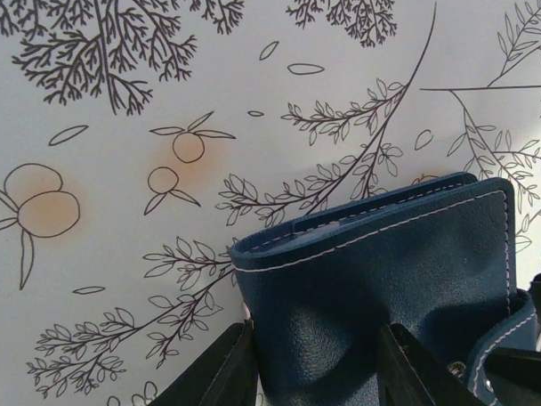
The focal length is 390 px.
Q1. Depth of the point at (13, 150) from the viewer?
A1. Maybe 3.1 in.

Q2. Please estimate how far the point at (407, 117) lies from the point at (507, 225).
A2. Approximately 1.6 in.

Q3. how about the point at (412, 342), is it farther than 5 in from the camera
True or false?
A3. false

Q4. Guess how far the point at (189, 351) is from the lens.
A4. Maybe 3.7 in.

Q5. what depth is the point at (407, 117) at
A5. Approximately 4.0 in.

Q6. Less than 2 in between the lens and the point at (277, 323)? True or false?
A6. false

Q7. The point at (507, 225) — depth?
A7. 3.8 in.

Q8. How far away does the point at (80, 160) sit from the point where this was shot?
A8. That's 3.2 in.

